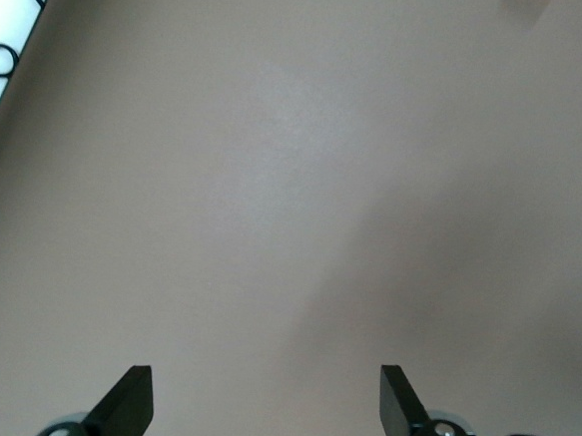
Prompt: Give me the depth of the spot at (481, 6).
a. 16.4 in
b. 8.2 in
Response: a. 16.4 in

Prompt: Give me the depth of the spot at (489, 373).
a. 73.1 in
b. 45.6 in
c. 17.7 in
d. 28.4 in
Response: c. 17.7 in

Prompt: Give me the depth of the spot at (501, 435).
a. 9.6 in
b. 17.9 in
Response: b. 17.9 in

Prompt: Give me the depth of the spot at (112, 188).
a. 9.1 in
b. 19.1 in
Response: b. 19.1 in

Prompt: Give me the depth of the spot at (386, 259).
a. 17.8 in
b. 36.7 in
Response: a. 17.8 in

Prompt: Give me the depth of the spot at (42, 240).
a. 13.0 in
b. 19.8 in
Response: b. 19.8 in

